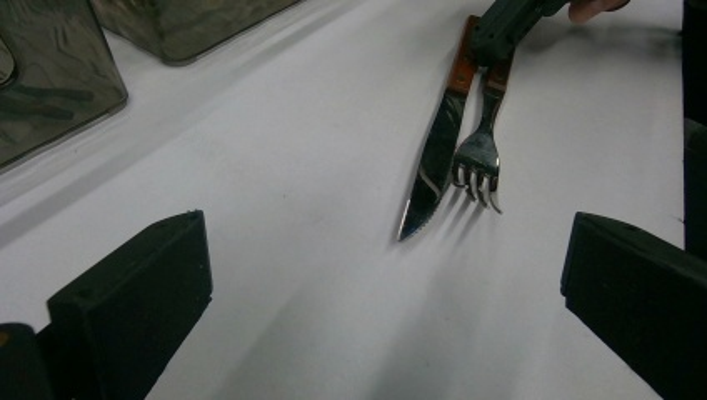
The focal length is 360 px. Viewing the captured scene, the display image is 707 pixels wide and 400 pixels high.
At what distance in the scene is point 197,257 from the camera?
0.263 feet

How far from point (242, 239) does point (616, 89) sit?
0.856ft

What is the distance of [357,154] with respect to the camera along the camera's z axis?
0.177 metres

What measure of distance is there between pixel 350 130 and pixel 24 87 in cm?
13.2

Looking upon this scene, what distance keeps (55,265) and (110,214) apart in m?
0.025

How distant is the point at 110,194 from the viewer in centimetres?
14.6

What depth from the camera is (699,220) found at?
0.185m

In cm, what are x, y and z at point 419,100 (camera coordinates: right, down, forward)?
(3.8, -5.7, 20.7)

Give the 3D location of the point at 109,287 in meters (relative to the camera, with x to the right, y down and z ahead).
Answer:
(-0.038, 0.014, 0.056)

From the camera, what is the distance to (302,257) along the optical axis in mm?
140

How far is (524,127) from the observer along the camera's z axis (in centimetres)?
20.6

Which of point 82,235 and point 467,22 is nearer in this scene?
point 82,235

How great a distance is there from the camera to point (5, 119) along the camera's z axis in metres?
0.135

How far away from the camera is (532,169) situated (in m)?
0.186

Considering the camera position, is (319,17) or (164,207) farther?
(319,17)

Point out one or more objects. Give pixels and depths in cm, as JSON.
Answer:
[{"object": "white table", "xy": [275, 167], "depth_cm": 16.5}]
